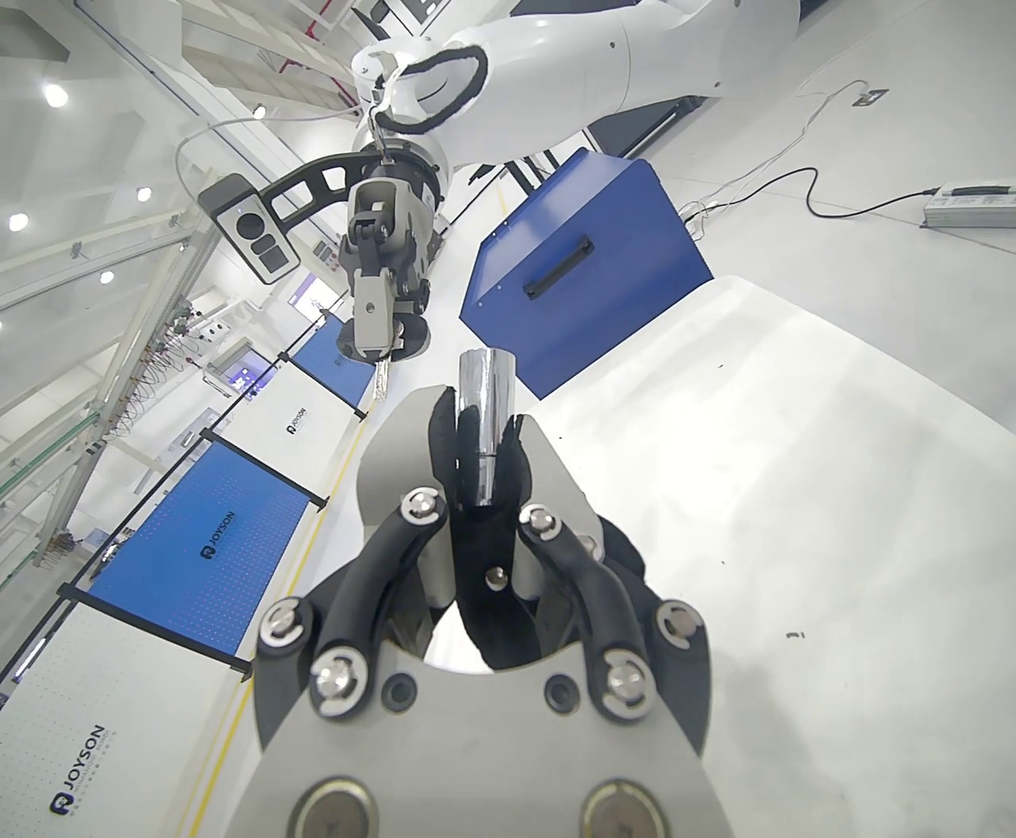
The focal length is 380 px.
In this picture, how far from the camera is the silver cylinder, in millimetres? A rough figure will do. Number only.
127
Quick check: width of the silver cylinder, in millimetres? A rough figure will do. Number only.
16
